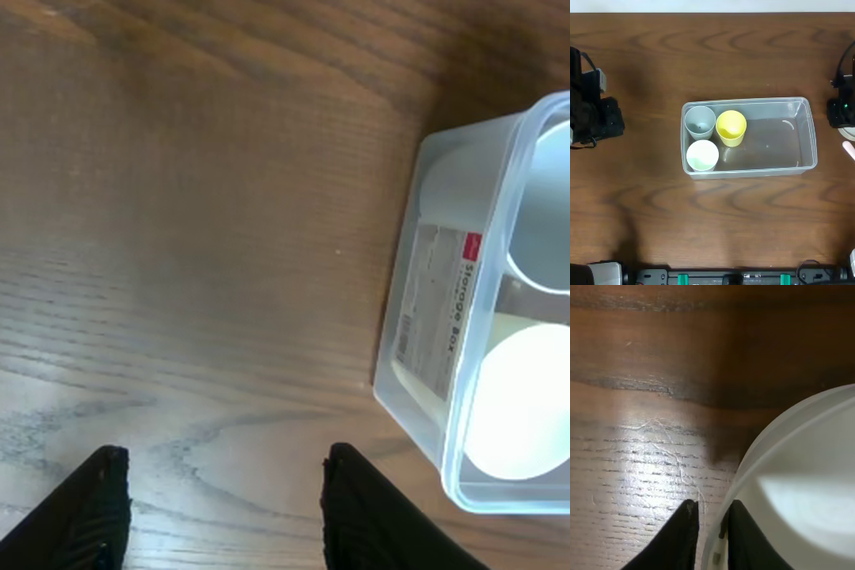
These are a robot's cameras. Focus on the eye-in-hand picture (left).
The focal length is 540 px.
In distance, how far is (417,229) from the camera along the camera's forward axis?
0.993 ft

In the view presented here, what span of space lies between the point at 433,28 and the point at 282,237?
0.458 ft

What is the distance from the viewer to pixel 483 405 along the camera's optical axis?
25.6cm

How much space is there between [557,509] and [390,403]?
91 mm

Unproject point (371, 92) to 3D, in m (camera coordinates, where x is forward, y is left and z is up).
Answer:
(0.300, -0.046, 0.105)

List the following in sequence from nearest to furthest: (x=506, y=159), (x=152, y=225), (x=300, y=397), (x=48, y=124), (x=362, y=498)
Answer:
(x=362, y=498) → (x=506, y=159) → (x=48, y=124) → (x=152, y=225) → (x=300, y=397)

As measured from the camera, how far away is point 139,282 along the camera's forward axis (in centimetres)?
28.2

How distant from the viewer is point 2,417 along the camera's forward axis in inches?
10.74

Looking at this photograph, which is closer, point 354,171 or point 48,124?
point 48,124

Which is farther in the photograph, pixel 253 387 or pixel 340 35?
pixel 253 387

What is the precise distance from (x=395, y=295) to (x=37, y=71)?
0.734 feet

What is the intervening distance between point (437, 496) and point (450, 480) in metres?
0.140

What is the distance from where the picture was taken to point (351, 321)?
0.326m

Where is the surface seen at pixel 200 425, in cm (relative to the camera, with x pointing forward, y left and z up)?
(31.0, 5.0, -8.2)

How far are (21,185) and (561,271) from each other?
0.261 meters

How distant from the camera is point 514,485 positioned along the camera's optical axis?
0.881 ft

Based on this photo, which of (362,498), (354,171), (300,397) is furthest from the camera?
(300,397)

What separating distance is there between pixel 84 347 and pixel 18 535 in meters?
0.233

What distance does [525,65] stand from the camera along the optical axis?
325 millimetres

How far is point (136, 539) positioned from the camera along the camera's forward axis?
0.313 metres

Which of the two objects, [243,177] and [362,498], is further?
[243,177]

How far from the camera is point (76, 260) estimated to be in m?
0.269

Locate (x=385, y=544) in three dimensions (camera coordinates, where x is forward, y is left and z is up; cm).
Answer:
(6.4, -1.1, -3.0)
